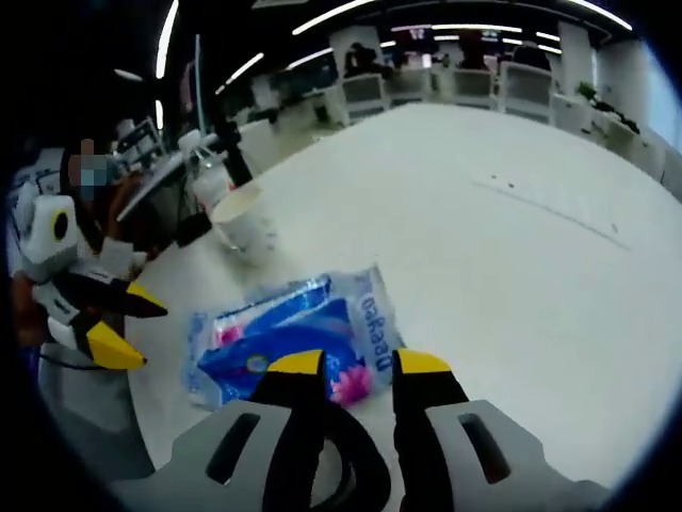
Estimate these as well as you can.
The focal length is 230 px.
* **the spot at column 536, row 203 vs the spot at column 470, row 113 closest:** spot at column 536, row 203
* **the spot at column 521, row 300-the spot at column 297, row 128 closer to camera:** spot at column 521, row 300
* **camera depth of the spot at column 422, row 332 (inches):** 6.4
* **depth gap the spot at column 412, row 224 vs the spot at column 260, row 364 (inches):** 4.3
